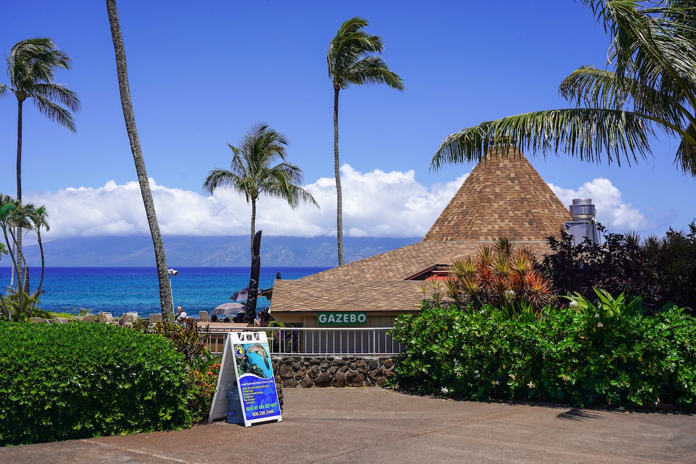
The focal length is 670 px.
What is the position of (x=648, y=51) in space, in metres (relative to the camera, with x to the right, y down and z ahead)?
(5.50, -3.29, 12.33)

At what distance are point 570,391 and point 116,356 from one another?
816cm

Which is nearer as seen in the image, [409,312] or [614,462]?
[614,462]

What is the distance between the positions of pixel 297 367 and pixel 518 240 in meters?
11.7

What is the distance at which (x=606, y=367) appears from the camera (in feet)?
40.2

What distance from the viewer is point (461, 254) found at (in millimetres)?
22828

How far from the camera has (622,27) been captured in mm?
12133

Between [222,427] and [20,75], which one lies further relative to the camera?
[20,75]

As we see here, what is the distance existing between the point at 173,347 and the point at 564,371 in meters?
7.13

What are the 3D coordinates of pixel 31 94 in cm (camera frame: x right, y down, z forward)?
(-1781, -771, 3791)

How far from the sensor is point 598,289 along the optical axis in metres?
14.9

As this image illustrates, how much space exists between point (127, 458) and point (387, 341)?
9.46 metres

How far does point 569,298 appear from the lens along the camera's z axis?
13.9 m

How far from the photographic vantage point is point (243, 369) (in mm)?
10664

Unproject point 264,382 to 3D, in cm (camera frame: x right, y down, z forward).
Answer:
(-134, 241, 1080)

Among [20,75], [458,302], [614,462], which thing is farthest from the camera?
[20,75]

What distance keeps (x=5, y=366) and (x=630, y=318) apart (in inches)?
398

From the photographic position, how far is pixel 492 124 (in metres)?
14.4

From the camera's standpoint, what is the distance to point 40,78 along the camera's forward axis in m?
37.7

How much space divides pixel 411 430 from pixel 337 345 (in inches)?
266

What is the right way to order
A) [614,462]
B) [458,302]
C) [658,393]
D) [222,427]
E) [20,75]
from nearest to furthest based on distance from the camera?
[614,462] → [222,427] → [658,393] → [458,302] → [20,75]

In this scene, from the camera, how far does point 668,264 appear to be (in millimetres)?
14555

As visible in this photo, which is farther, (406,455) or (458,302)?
(458,302)
